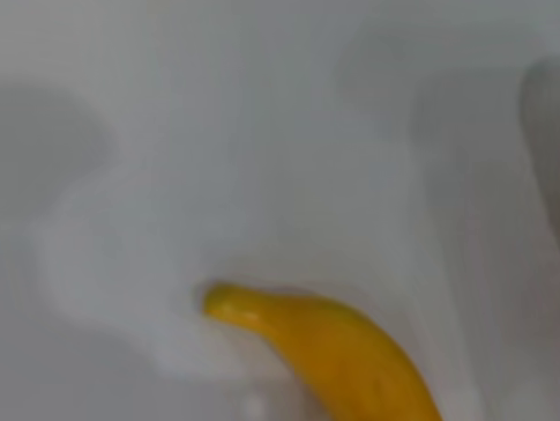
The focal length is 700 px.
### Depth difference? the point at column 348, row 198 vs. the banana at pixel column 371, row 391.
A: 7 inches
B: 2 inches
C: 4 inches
B

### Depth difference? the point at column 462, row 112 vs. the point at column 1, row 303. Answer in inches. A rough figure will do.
2 inches

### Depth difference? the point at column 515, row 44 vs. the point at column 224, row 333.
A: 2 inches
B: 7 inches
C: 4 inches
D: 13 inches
A

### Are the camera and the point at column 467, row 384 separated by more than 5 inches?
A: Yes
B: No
A

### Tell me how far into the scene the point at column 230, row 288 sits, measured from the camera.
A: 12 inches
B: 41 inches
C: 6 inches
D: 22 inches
A

